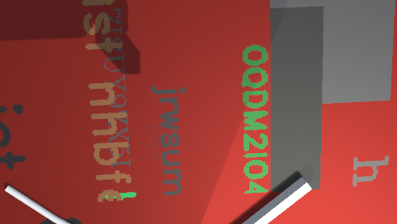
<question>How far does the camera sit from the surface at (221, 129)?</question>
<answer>Approximately 24.6 cm.</answer>
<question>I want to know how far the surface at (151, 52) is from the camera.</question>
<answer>It's 23.5 cm away.</answer>
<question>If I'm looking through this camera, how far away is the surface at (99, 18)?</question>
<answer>Depth: 22.9 cm.</answer>
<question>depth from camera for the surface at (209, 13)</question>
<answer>Depth: 23.3 cm.</answer>
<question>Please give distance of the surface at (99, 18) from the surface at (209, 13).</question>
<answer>About 5.6 cm apart.</answer>
